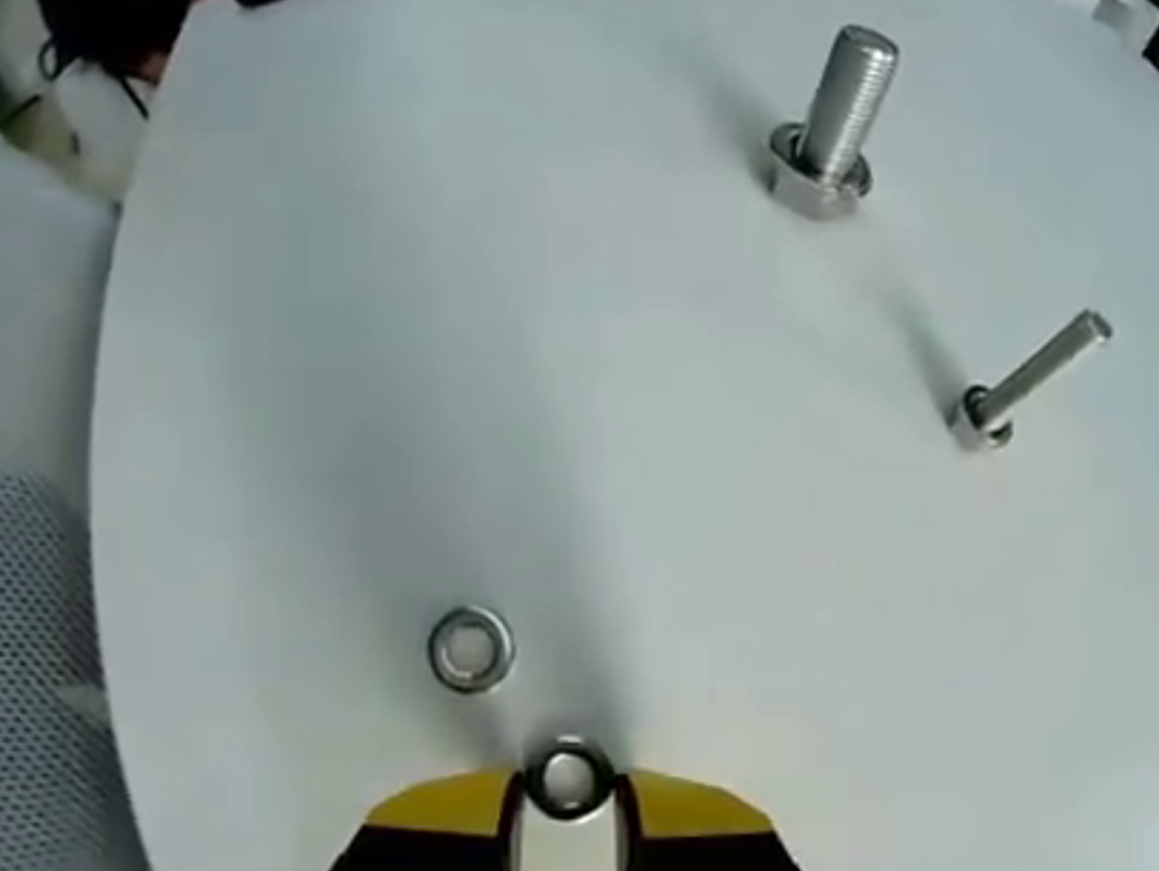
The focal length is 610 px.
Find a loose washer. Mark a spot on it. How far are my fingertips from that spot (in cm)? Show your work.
Where the fingertips would meet: pixel (561, 788), depth: about 12.5 cm
Loose washer: pixel (466, 649), depth: about 13.1 cm
Forward = object depth - fingertip depth = 13.1 - 12.5 = 0.6 cm
Right of the fingertips: about -2.1 cm
Down from the fingertips: about -3.1 cm
Total distance = sqrt(forward^2 + right^2 + down^2) = sqrt(0.6^2 + (-2.1)^2 + (-3.1)^2) = 3.8 cm
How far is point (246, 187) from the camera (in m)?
0.183
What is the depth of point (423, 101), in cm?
19.3
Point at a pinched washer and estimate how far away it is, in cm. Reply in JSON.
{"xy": [563, 775], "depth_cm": 12.1}
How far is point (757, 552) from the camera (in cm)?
13.6
